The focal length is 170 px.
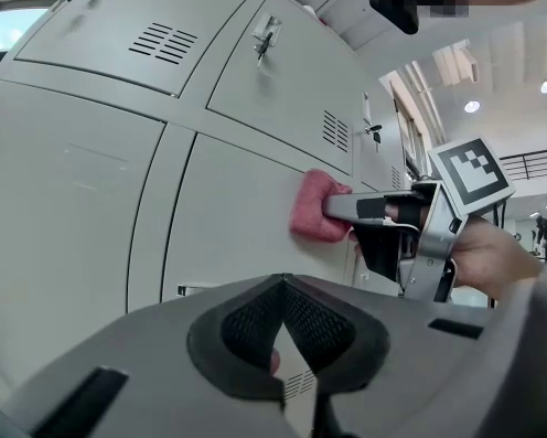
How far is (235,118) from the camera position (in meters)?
0.164

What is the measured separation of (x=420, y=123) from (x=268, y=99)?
6.436 meters

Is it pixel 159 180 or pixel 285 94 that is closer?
pixel 159 180

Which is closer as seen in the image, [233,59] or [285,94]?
[233,59]

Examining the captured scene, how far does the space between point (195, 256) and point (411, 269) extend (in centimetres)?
19.7

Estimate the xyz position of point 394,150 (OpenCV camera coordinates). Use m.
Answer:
(0.375, -0.202, 0.416)

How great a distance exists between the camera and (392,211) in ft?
0.445

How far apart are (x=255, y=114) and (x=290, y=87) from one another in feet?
0.293

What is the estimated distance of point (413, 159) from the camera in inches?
115.41

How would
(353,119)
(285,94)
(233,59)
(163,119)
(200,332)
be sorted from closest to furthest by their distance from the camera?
(200,332) < (163,119) < (233,59) < (285,94) < (353,119)

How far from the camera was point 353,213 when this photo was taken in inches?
6.29

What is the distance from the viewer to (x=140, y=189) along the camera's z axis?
12.2 cm

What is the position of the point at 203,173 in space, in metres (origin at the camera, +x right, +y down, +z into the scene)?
(-0.069, -0.043, 0.151)

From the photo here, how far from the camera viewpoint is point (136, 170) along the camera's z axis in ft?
0.389

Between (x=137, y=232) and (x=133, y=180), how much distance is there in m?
0.045

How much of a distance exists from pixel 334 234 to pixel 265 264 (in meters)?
0.087

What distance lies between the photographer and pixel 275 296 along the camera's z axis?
0.101 metres

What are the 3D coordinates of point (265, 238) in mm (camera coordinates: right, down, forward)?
(-9, 23, 189)

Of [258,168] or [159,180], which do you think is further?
[258,168]

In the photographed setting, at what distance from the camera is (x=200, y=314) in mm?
68

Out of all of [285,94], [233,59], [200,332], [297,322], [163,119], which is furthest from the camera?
[285,94]

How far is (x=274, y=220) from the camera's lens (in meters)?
0.194

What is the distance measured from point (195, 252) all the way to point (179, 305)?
0.082m
